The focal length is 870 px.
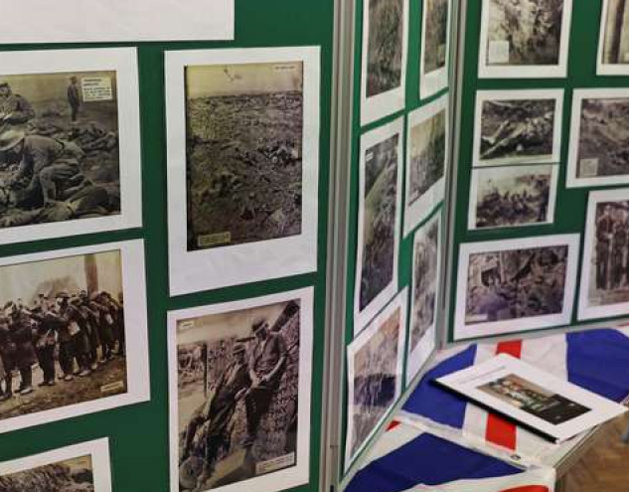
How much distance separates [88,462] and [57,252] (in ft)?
1.05

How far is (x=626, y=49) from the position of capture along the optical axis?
6.62 ft

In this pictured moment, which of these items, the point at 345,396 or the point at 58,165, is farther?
the point at 345,396

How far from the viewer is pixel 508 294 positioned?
2.09m

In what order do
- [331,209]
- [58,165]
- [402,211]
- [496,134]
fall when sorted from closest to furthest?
[58,165] < [331,209] < [402,211] < [496,134]

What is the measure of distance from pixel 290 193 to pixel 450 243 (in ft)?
2.53

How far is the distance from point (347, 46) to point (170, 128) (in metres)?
0.30

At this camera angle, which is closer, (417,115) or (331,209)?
(331,209)

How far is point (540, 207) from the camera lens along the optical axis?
2.05 metres

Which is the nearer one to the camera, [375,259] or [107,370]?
[107,370]

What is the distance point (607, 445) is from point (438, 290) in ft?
4.21

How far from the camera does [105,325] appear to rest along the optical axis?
1198 millimetres

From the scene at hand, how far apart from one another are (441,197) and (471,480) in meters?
0.62

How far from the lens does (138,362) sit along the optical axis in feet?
4.05

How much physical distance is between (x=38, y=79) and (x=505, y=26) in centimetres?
115

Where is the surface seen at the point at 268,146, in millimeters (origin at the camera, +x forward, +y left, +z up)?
(1254, 66, 145)

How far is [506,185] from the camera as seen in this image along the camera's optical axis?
200 centimetres

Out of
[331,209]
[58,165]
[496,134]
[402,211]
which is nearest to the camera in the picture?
[58,165]

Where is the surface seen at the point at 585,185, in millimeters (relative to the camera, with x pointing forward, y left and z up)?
(2081, -654, 146)

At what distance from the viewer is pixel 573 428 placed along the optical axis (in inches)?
67.5

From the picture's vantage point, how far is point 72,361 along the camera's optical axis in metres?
1.19

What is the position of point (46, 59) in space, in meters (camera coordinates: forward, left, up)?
(1.05, 0.33, 0.23)

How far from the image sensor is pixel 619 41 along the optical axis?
2002mm
